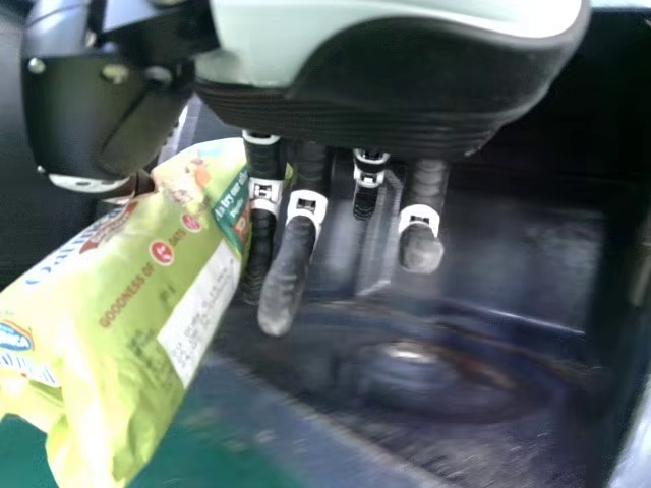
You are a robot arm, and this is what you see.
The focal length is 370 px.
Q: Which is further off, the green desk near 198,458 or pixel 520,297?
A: Probably pixel 520,297.
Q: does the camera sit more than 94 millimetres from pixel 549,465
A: Yes.
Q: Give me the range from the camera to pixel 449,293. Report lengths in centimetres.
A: Roughly 45 centimetres from the viewpoint.
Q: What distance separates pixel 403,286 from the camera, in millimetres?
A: Roughly 488 millimetres.
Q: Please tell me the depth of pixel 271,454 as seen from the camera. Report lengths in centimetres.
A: The camera is 18 centimetres from pixel 271,454.
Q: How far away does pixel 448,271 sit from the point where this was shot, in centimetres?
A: It's 46 centimetres away.
